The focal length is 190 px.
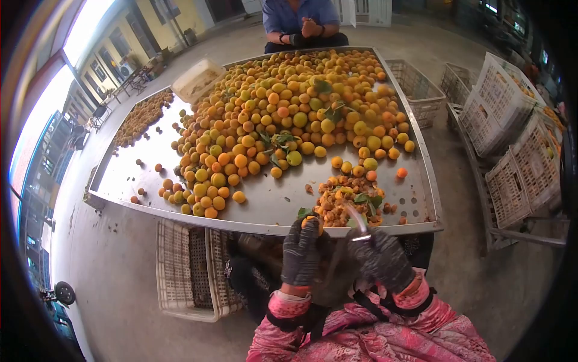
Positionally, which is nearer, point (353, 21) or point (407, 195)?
point (407, 195)

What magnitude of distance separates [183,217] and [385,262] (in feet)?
1.862

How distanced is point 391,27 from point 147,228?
12.451ft

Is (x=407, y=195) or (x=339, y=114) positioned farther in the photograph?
(x=339, y=114)

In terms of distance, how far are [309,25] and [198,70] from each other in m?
0.765

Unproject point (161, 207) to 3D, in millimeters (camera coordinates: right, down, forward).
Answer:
(-541, 146, 610)

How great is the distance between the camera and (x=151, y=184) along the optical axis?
2.231 ft

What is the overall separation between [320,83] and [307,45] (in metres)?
0.493

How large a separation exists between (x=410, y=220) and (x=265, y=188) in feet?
1.526

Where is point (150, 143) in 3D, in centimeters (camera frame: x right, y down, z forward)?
(-88.1, -17.6, 88.5)

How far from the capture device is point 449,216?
0.646 meters

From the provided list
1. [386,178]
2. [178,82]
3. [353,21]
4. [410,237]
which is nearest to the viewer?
[410,237]

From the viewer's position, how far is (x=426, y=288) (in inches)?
7.86

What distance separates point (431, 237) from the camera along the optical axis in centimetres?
38.9

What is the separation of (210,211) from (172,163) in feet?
1.364

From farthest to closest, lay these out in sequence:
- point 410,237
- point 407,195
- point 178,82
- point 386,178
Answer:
point 178,82
point 386,178
point 407,195
point 410,237

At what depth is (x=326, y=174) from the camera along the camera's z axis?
0.587 metres

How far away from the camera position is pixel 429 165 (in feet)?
1.447

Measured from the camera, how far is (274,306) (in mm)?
264

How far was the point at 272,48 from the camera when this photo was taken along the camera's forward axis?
37.00 inches

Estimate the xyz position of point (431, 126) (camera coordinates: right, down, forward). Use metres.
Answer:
(0.909, -0.302, 0.940)

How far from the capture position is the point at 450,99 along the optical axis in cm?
96.6
